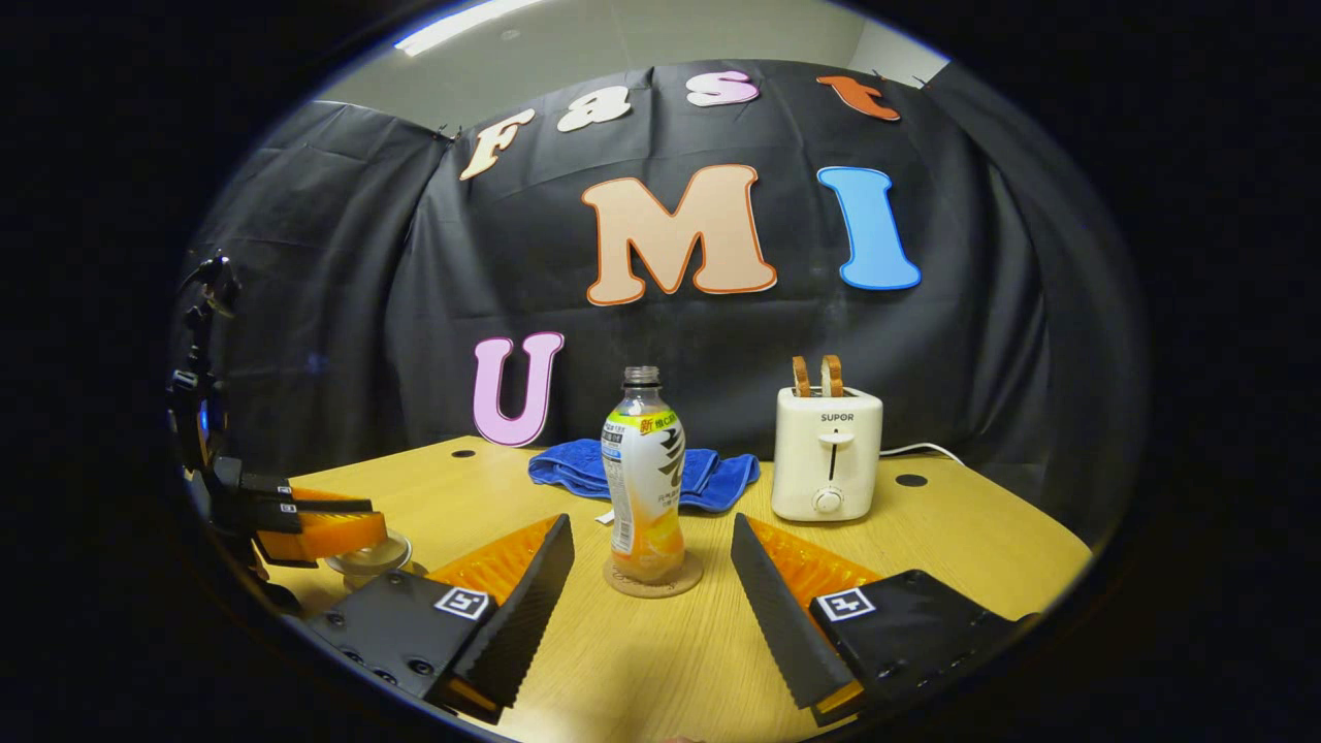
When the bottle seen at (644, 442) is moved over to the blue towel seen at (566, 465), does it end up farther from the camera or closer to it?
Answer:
farther
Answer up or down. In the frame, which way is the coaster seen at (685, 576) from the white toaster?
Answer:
down
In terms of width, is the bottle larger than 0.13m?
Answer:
nope
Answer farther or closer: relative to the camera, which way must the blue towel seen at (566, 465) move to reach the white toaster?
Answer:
closer
